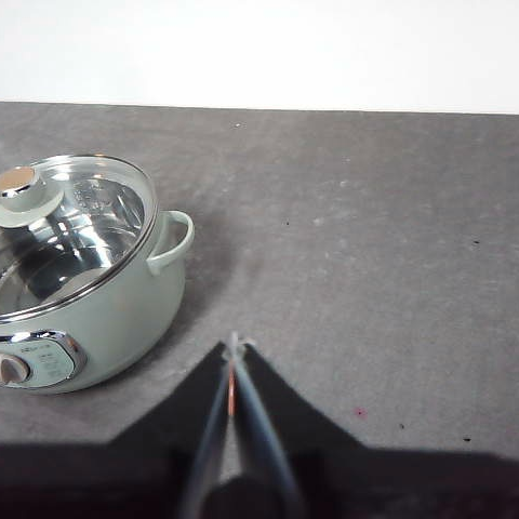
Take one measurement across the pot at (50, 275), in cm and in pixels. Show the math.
True size ≈ 21.4 cm
Opposite edges: (4, 173), (125, 368)
Size in pixels = √((125 - 4)² + (368 - 173)²) = 229 px
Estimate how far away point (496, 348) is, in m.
0.459
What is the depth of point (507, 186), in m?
0.607
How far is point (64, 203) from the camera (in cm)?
53.3
